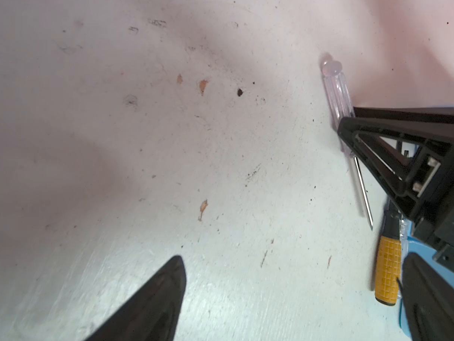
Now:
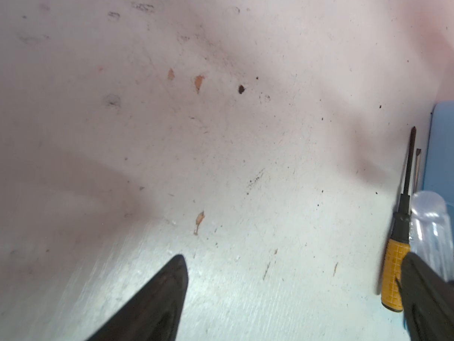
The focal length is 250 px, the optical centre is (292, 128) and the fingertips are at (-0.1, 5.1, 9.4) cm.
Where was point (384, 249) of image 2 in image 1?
[376, 245]
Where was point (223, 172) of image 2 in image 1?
[224, 166]
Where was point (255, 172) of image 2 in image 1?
[253, 166]
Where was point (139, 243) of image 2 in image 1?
[151, 225]
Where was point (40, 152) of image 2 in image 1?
[71, 142]
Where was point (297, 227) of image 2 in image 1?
[292, 219]
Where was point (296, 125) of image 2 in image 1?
[289, 125]
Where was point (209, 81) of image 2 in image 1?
[212, 85]
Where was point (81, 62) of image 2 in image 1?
[106, 67]
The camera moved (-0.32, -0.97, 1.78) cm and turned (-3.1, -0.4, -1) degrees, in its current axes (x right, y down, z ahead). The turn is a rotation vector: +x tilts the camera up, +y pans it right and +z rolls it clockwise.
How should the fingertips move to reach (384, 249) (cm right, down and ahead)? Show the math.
In image 1: (376, 245)
Lens distortion: small
Without the rotation = (376, 245) rotated by (3.1, 0.4, 1) degrees = (374, 231)
Parallax in y = 231 - 249 = -18 px
Pixels from centre = 231 - 128 = 103 px
Depth = (focal length * move down - pixels from centre * move ahead) / parallax = (250 * (-0.97) - 103 * 1.78) / (-18) = (-242.5 - 183.34) / (-18) = -425.84 / (-18) = 23.7 cm
Right of the camera: about 8.7 cm
Down from the camera: about 10.7 cm
Offset = (right, down, depth) - fingertips = (8.7, 10.7, 23.7) - (-0.1, 5.1, 9.4) = (8.8, 5.6, 14.3) cm
Between the fingers? no
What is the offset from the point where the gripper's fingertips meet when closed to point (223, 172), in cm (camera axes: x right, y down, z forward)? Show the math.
In image 1: (224, 166)
Lens distortion: small
Without the rotation = (224, 166) rotated by (3.1, 0.4, 1) degrees = (226, 151)
Parallax in y = 151 - 172 = -21 px
Pixels from centre = 151 - 128 = 23 px
Depth = (focal length * move down - pixels from centre * move ahead) / parallax = (250 * (-0.97) - 23 * 1.78) / (-21) = (-242.5 - 40.94) / (-21) = -283.44 / (-21) = 13.5 cm
Right of the camera = (x - centre x) * depth / focal length = (223 - 292) * 13.5 / 250 = -3.7 cm
Down from the camera = (y - centre y) * depth / focal length = (172 - 128) * 13.5 / 250 = 2.4 cm
Offset = (right, down, depth) - fingertips = (-3.7, 2.4, 13.5) - (-0.1, 5.1, 9.4) = (-3.6, -2.7, 4.1) cm
Between the fingers? no
